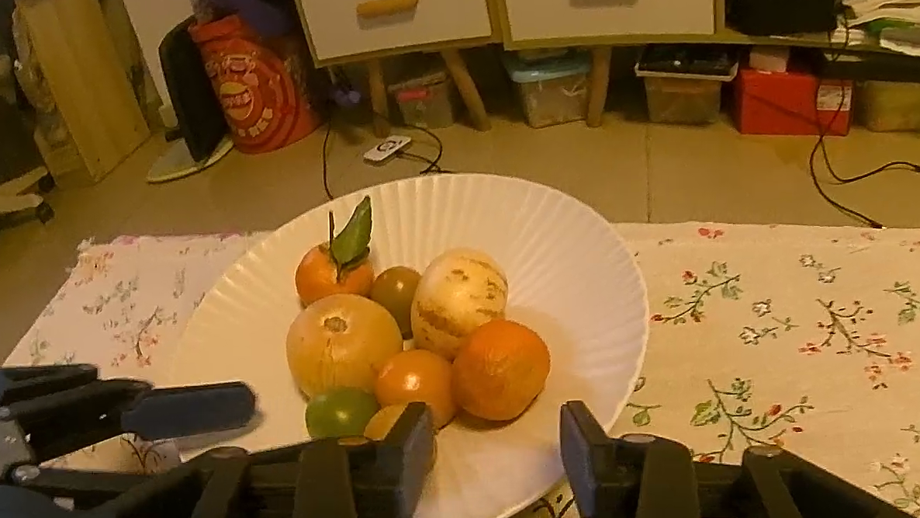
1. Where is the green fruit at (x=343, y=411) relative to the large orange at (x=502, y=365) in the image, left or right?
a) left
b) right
a
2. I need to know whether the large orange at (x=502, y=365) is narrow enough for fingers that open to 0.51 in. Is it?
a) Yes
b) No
b
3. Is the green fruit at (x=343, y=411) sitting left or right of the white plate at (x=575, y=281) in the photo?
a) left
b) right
a
